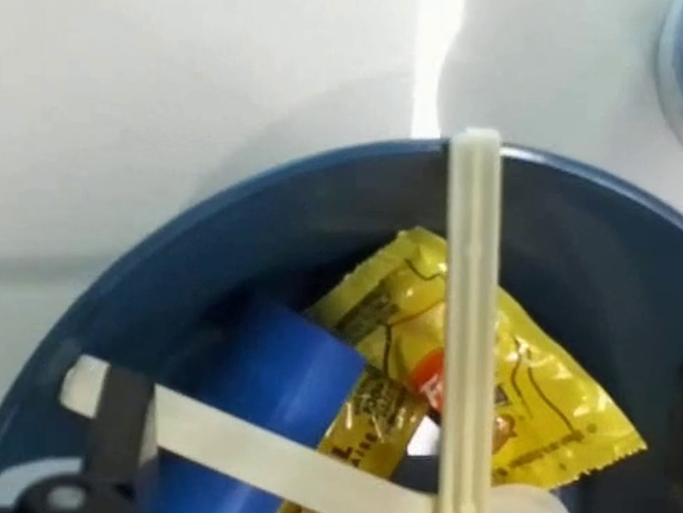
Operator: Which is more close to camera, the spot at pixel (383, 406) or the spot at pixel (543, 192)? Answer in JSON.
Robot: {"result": "spot at pixel (543, 192)"}
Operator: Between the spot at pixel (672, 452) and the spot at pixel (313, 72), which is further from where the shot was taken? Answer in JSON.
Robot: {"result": "spot at pixel (313, 72)"}
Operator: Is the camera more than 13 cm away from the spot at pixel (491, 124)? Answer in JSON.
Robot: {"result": true}
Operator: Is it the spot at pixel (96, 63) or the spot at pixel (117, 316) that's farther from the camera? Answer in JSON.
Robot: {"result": "spot at pixel (96, 63)"}
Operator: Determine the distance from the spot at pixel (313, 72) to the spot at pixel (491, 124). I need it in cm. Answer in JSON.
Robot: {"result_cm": 4.8}
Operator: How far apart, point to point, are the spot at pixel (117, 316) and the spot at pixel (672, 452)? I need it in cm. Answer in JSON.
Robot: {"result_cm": 9.5}
